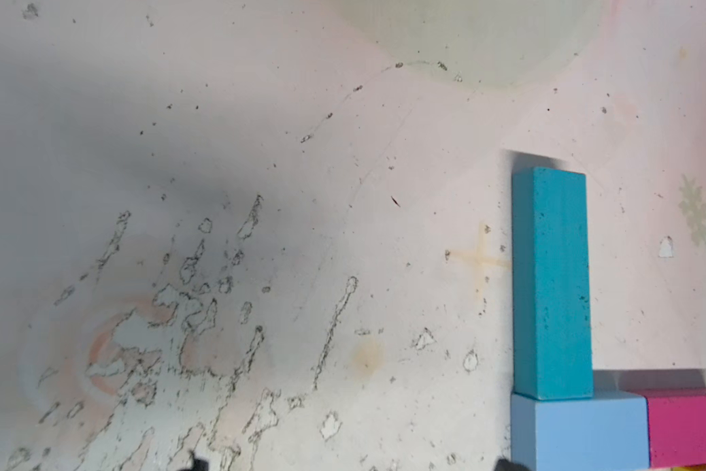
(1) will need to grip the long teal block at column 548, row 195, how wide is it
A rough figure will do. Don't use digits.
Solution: three centimetres
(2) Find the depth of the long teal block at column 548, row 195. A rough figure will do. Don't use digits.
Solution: nineteen centimetres
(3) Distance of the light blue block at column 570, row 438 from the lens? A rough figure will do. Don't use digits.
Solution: eighteen centimetres
